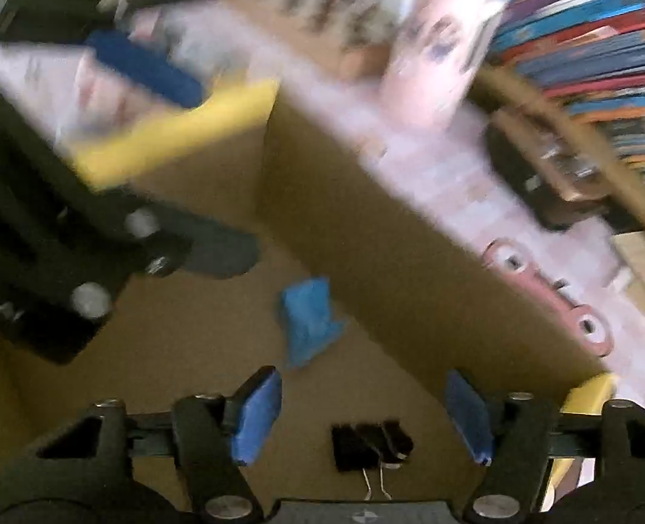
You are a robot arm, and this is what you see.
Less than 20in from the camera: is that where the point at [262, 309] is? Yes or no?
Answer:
Yes
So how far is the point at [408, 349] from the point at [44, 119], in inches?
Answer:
roughly 15.0in
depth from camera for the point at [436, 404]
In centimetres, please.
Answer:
Somewhere near 26.3cm.
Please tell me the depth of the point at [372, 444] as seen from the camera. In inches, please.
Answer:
Around 9.2in.
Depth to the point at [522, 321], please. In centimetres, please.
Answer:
Its depth is about 18.7cm.
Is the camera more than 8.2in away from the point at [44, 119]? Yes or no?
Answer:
Yes
